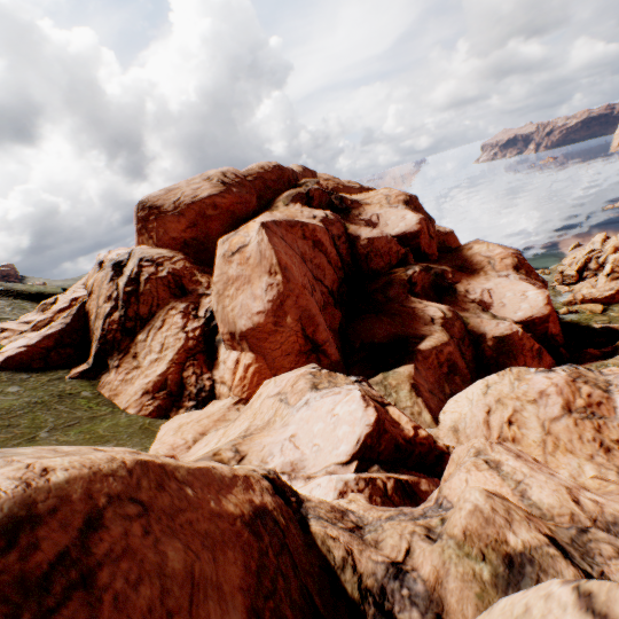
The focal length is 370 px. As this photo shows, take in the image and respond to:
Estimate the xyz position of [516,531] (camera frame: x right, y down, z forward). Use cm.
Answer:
(175, 188, 292)

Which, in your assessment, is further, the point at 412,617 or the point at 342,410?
the point at 342,410

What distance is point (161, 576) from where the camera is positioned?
190cm

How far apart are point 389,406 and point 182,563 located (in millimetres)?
15889

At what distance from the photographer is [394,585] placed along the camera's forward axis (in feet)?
9.94

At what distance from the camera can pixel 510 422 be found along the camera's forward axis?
16.5 metres

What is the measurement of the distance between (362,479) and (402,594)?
891 centimetres

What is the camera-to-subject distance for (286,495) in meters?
3.94

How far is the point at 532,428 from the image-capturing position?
15927 mm

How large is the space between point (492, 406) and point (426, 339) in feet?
32.9

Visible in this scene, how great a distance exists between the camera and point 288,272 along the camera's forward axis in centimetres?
2571

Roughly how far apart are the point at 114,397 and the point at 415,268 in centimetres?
2912

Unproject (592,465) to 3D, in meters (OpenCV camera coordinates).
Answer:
(11.58, 6.41, 14.07)

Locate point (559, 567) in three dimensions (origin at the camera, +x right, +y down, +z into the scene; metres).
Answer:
(1.96, 2.03, 2.67)

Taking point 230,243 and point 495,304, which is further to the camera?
point 495,304

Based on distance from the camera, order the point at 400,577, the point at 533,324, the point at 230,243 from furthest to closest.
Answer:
the point at 533,324
the point at 230,243
the point at 400,577

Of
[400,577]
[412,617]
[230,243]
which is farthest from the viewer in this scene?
[230,243]

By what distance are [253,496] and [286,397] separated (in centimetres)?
1524

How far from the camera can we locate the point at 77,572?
164 cm

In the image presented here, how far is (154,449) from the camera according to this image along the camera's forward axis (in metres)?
21.8

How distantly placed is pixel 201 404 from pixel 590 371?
26115 mm

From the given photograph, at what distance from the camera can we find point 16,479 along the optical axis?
1.83m

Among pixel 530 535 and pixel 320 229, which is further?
pixel 320 229
